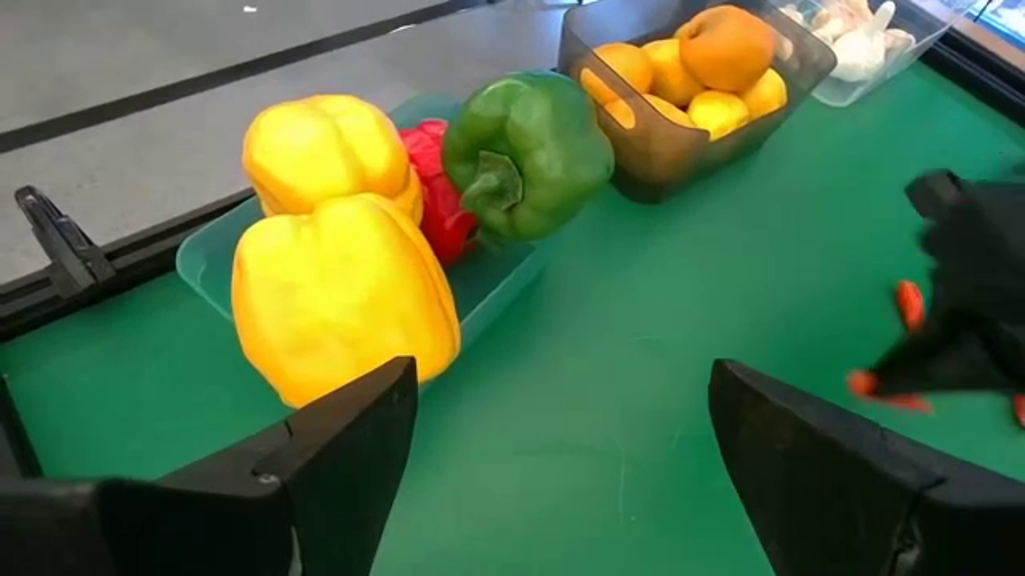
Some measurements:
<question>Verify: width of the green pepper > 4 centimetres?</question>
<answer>yep</answer>
